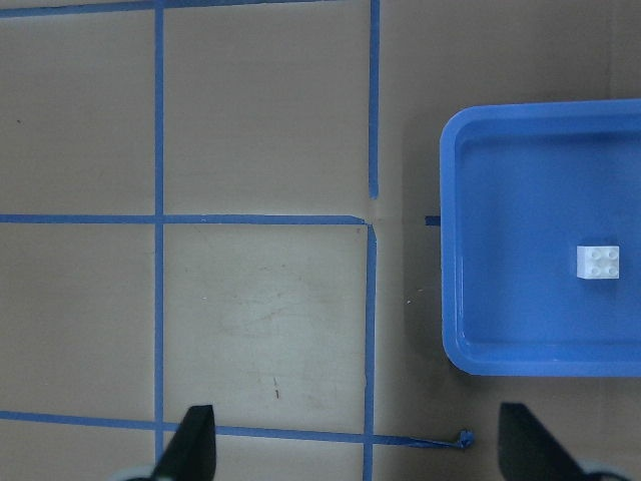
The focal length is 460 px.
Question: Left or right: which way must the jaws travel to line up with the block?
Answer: right

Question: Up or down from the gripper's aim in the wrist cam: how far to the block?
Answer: up by 0.6 cm

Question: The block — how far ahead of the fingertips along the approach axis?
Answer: 29.9 cm

